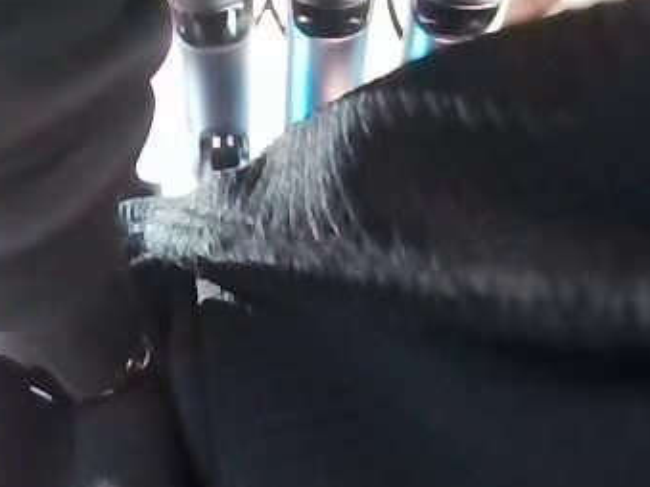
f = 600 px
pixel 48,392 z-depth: 8.1 centimetres
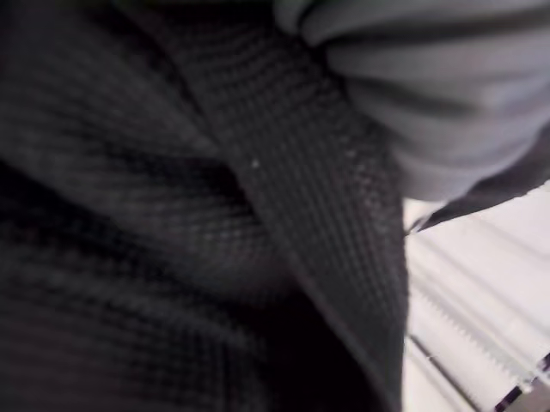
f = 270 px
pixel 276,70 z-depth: 6.0 centimetres
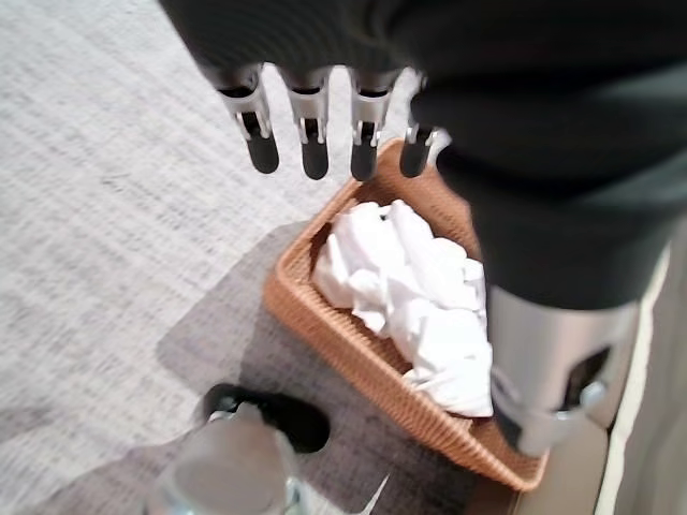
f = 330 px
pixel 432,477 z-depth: 57.1 centimetres
